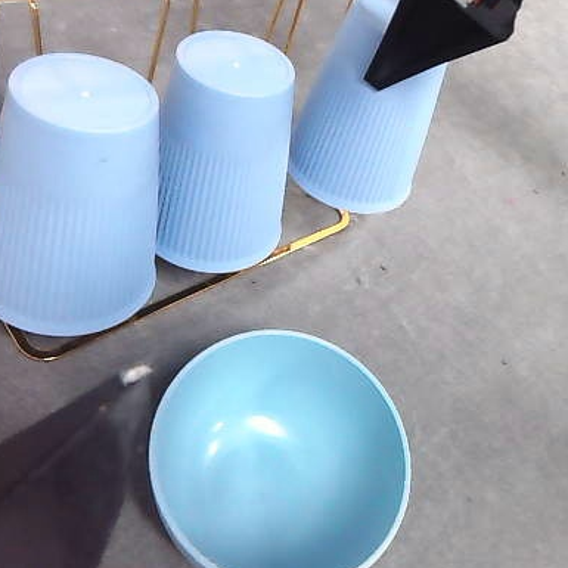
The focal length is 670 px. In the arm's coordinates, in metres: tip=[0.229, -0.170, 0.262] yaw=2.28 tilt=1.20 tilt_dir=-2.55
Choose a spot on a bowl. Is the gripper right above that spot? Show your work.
Bowl: at (278, 449)
Spot straight below the gripper: below the picture
Error right in the picture ≈ 0.019 m
Error up in the picture ≈ 0.106 m
Picture right, in the arm's axes = (cos(yaw), sin(yaw)) = (cos(2.28), sin(2.28)) = (-0.651, 0.759)
Picture up, in the arm's axes = (-sin(yaw), cos(yaw)) = (-0.759, -0.651)
Move = error right × picture right + error up × picture up = 0.019 × (-0.651, 0.759) + 0.106 × (-0.759, -0.651) = (-0.093, -0.055) m
Goal = tip + move = (0.229, -0.170) + (-0.093, -0.055) = (0.136, -0.225) m
Distance to move = √((-0.093)² + (-0.055)²) = 0.108 m
Lined up (within 0.02 m)? 0.108 ≥ 0.02, so no
